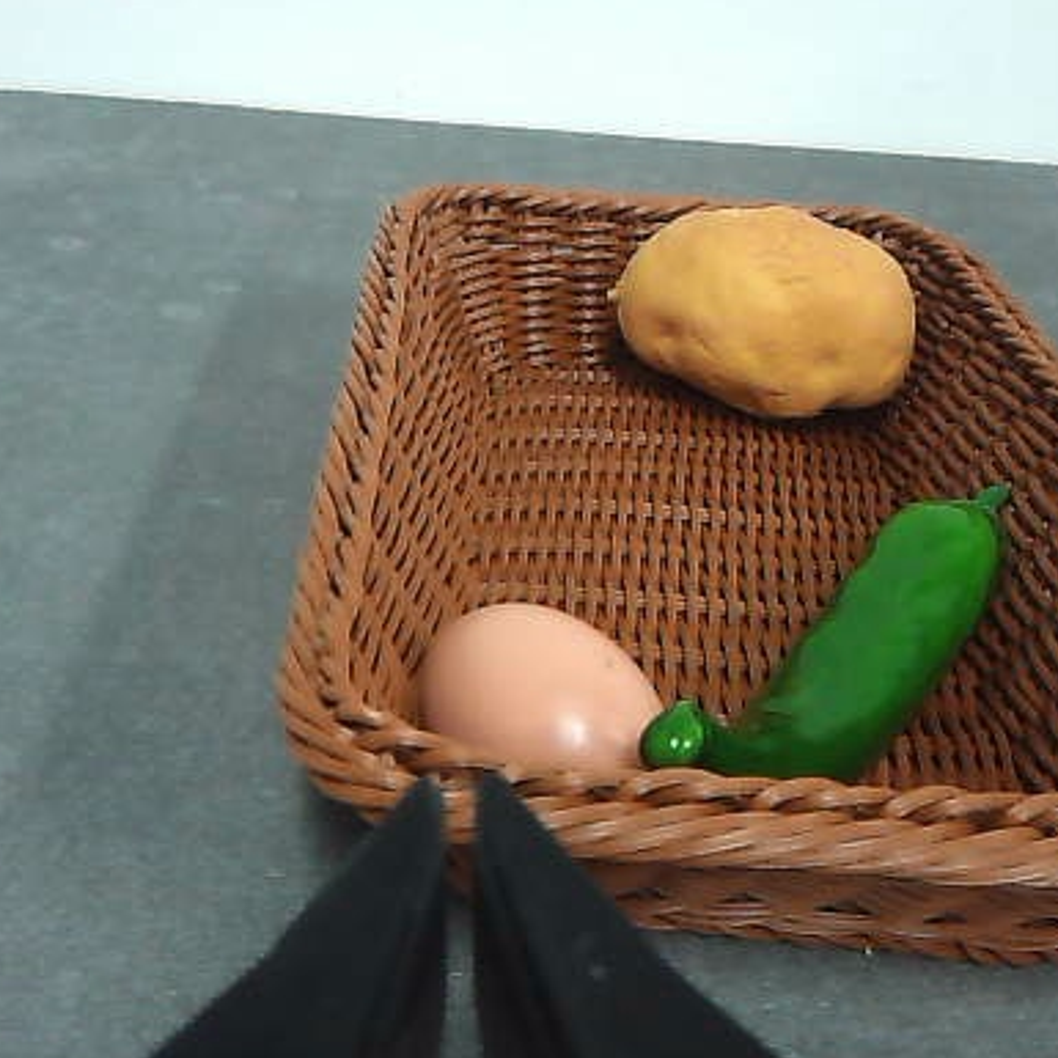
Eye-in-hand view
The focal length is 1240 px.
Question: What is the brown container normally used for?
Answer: Holding or carrying items

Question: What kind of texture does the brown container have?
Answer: Woven wicker

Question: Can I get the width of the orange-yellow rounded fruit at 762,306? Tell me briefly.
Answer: Probably around 2.5 inches.

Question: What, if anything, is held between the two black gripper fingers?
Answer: Nothing

